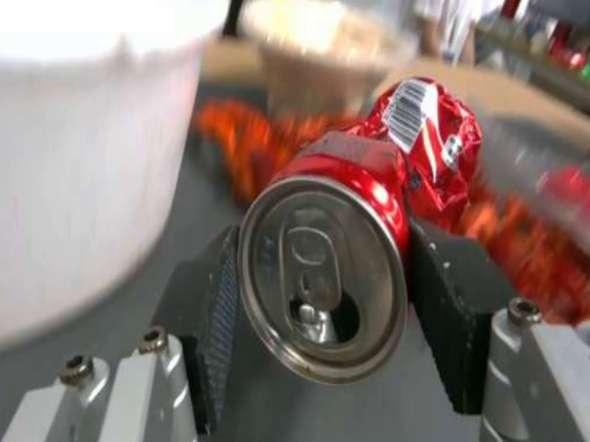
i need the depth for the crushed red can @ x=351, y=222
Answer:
Around 11.0 centimetres
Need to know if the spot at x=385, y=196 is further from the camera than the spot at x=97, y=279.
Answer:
No
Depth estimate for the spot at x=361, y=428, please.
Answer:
Around 14.5 centimetres
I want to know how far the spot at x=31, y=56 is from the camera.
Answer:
Around 8.1 centimetres
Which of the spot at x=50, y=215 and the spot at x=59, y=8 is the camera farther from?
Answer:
The spot at x=59, y=8
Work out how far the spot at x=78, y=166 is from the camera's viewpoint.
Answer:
Around 11.1 centimetres
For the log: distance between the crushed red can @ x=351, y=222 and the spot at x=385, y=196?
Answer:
Around 1.2 centimetres
